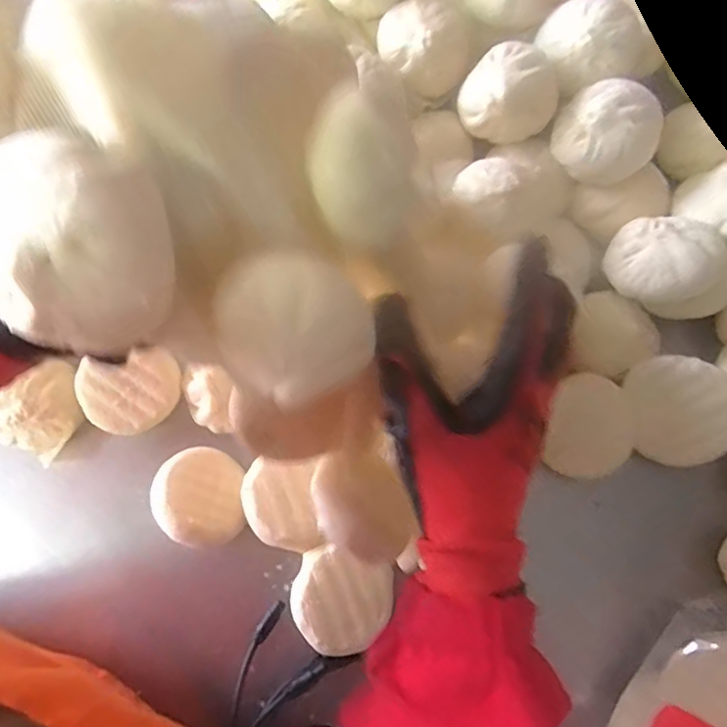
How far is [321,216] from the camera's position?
276 millimetres

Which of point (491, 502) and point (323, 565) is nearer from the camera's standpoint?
point (491, 502)

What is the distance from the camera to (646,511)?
1.589 ft

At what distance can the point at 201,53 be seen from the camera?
0.243m

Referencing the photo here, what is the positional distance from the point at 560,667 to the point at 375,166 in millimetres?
411

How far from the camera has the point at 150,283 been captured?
9.15 inches

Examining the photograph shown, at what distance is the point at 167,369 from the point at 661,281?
1.262ft

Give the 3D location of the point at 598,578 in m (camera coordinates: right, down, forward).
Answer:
(0.187, 0.171, 0.480)

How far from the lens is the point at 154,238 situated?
0.231 metres

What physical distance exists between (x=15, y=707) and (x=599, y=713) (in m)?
0.400

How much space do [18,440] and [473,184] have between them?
0.421m

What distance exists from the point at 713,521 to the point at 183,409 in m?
0.443

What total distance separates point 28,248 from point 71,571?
37.1 centimetres

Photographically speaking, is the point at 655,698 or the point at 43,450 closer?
the point at 655,698

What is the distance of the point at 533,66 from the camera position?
1.569 feet

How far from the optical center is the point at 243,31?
0.828 ft

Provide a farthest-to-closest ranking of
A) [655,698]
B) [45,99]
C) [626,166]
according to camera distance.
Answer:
[626,166] > [655,698] > [45,99]

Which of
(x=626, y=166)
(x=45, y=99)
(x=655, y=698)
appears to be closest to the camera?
(x=45, y=99)

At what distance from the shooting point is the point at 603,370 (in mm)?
475

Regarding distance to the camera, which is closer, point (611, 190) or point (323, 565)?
point (323, 565)

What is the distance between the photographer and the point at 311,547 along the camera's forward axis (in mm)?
449

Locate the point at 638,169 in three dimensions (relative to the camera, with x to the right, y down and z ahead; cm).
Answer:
(22.3, -15.7, 48.9)

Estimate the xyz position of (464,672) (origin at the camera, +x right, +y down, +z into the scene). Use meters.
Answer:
(0.043, 0.131, 0.256)
